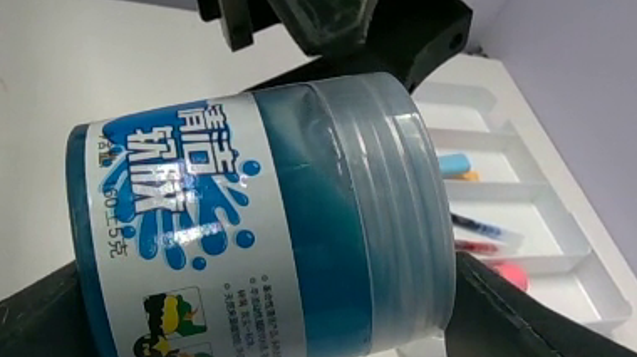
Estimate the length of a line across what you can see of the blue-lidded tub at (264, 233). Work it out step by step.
True size ≈ 6.7 cm
Edges: (80, 274), (443, 192)
Size in the image = √((443 − 80)² + (274 − 192)²) = 372 px
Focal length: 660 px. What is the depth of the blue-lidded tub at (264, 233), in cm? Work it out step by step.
Distance from the camera = focal length × true size / size in the image = 660 × 6.7 / 372 = 11.9 cm
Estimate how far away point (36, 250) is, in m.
0.508
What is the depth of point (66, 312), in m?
0.112
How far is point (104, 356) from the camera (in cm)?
11.8
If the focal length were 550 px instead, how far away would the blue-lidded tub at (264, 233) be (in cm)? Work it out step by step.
Distance from the camera = focal length × true size / size in the image = 550 × 6.7 / 372 = 9.9 cm
